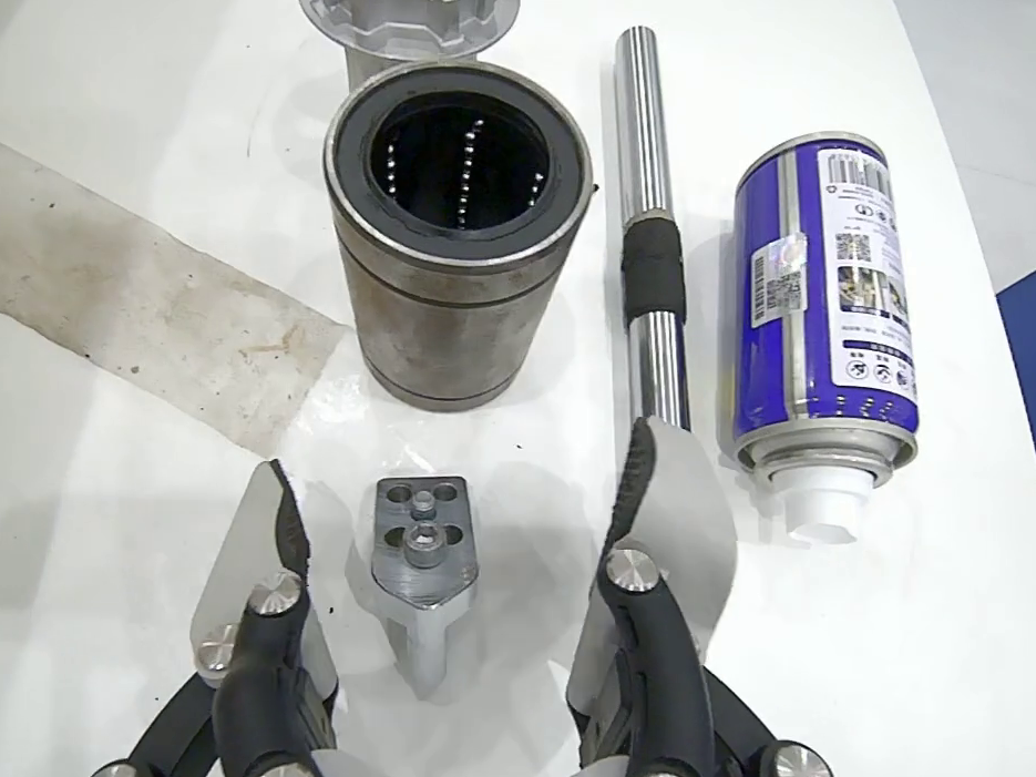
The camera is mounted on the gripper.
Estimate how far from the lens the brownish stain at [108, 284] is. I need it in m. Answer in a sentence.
The brownish stain at [108, 284] lies at roughly 0.159 meters from the camera.

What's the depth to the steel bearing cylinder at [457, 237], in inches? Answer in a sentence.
The range from the camera to the steel bearing cylinder at [457, 237] is 3.9 inches.

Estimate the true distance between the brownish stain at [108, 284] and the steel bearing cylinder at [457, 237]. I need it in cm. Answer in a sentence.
Taking depth into account, the brownish stain at [108, 284] and the steel bearing cylinder at [457, 237] are 12.5 centimeters apart.

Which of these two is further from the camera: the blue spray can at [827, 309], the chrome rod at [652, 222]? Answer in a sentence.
Between the blue spray can at [827, 309] and the chrome rod at [652, 222], the one lying at greater depth is the chrome rod.

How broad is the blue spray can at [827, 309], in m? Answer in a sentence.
The physical width of the blue spray can at [827, 309] comes out to 0.043 meters.

